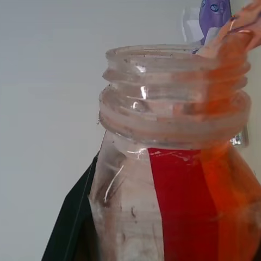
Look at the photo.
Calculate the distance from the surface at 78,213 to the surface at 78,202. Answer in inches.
about 0.2 inches
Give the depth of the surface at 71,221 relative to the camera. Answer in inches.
about 2.5 inches
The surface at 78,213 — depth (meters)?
about 0.065 meters
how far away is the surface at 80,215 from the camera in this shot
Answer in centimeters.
about 6.4 centimeters
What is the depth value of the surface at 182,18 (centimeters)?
about 65.0 centimeters
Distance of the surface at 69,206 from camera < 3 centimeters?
no
